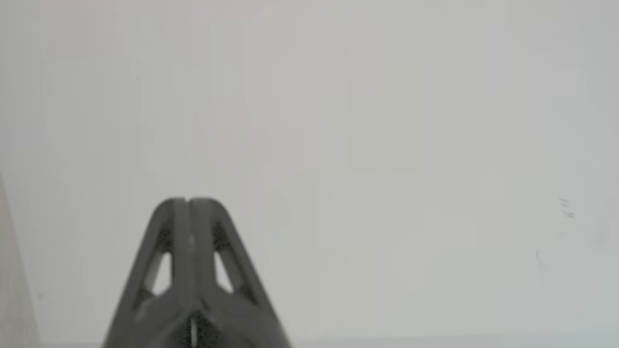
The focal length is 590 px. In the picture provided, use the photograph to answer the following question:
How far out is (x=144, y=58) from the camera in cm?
54.6

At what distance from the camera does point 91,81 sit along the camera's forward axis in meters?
0.55

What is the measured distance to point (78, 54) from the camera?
0.53 metres

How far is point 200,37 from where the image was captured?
544mm

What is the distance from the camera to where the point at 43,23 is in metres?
0.51

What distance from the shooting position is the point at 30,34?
51.2 centimetres

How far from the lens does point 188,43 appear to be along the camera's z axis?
54.5cm

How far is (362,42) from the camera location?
0.57 metres

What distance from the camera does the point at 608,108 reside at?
2.155ft
